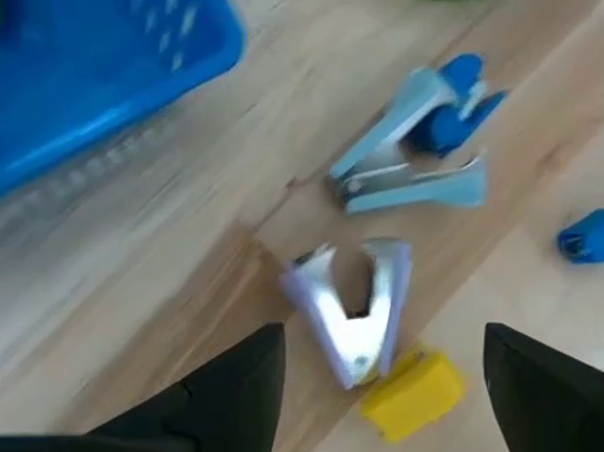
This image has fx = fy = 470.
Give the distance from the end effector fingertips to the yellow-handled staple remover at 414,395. About 2.7in.
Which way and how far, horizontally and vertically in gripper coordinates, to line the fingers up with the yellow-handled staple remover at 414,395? Right by 0.6in and down by 1.9in.
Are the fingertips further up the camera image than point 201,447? Yes.
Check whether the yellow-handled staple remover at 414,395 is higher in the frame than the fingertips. No.
